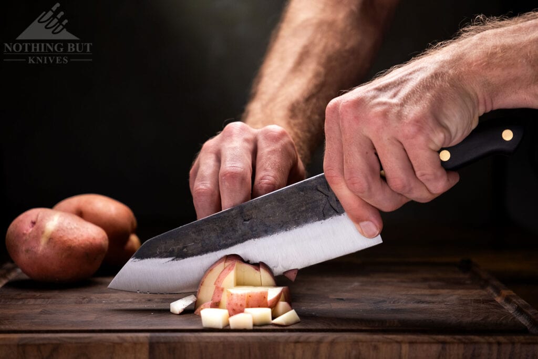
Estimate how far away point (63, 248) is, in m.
0.931
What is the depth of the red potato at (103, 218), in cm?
99.1
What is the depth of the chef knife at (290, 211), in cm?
87.0
